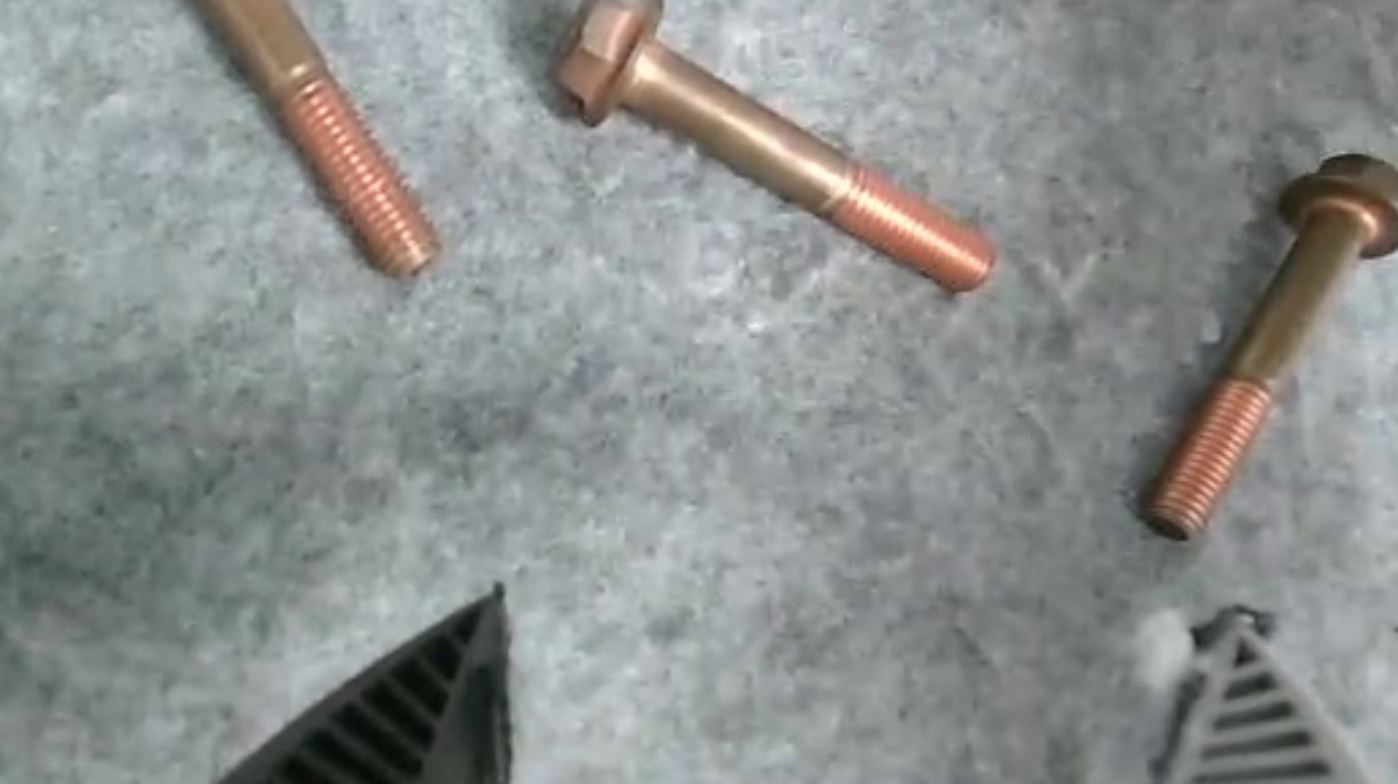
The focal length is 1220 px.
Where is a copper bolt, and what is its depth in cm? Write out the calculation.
Location: (1345, 206)
Opposite edges: (1152, 490), (1382, 163)
Size in pixels = sqrt((1382 - 1152)**2 + (490 - 163)**2) = 400 px
Real size ~ 7.0 cm
Depth = focal length * real size / size in pixels = 1220 * 7.0 / 400 = 21.4 cm
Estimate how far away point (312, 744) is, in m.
0.10
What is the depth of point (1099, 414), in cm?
19.8
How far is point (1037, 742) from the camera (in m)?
0.18
